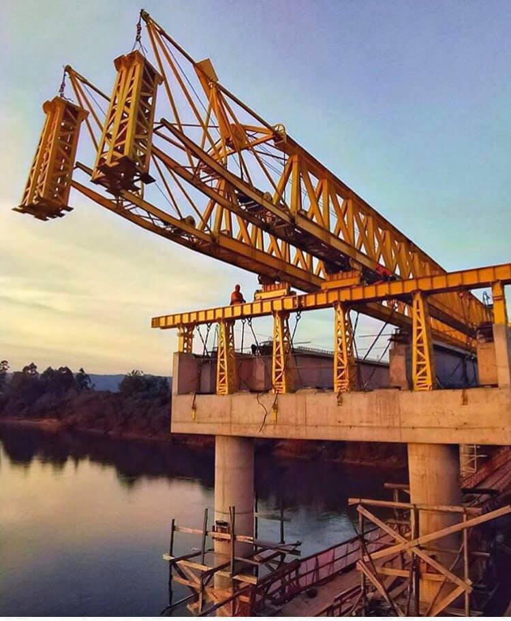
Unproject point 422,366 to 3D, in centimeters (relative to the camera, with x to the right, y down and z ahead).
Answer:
(503, 170, 1465)

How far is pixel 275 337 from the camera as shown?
58.5 feet

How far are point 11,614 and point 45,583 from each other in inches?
129

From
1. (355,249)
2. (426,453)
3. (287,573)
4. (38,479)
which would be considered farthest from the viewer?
(38,479)

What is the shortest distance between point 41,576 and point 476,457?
2755cm

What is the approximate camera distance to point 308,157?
18.7 metres

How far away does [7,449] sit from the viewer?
75250mm

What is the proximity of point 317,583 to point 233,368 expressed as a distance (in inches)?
333

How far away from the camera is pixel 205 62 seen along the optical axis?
1562cm

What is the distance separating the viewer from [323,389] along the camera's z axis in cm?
1688

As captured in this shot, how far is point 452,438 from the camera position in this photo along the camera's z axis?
538 inches

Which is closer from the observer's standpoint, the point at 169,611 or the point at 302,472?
the point at 169,611

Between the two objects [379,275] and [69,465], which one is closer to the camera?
[379,275]

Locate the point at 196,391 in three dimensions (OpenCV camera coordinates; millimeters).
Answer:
(-2502, 3428, 20578)

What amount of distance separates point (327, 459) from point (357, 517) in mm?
28816

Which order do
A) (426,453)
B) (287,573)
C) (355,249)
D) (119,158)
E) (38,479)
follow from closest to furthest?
(119,158) → (426,453) → (287,573) → (355,249) → (38,479)

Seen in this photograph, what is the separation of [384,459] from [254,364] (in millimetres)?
49590

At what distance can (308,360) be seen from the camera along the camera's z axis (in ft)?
73.2

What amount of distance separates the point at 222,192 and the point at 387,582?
46.6 feet

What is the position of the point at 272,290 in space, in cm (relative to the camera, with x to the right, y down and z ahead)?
(70, -85, 2044)

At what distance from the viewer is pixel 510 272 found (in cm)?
1375

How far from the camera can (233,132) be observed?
16719 millimetres

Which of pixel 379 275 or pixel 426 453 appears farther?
pixel 379 275
